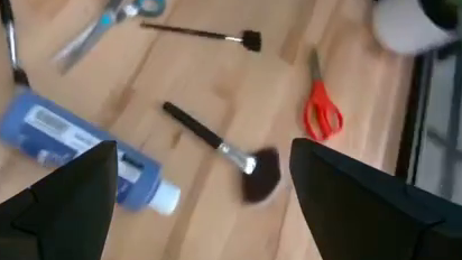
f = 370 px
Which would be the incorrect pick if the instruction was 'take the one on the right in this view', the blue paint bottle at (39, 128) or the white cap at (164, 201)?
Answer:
the blue paint bottle
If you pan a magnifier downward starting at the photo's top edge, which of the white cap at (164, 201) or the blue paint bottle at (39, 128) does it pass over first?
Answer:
the blue paint bottle
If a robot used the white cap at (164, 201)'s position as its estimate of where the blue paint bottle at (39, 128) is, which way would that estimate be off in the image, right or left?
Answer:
right
